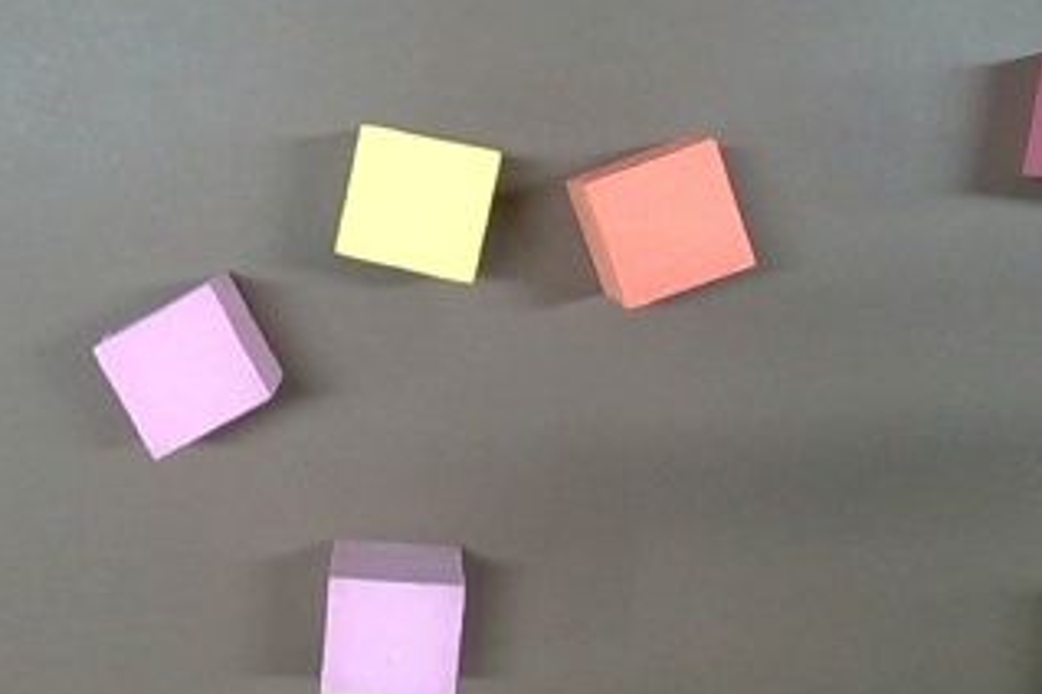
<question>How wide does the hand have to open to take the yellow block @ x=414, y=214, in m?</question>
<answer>approximately 0.061 m</answer>
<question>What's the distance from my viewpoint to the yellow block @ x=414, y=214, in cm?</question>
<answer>approximately 56.4 cm</answer>
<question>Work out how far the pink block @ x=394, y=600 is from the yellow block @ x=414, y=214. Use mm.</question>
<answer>approximately 178 mm</answer>
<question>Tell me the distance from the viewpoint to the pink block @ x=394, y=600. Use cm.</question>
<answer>approximately 58.7 cm</answer>
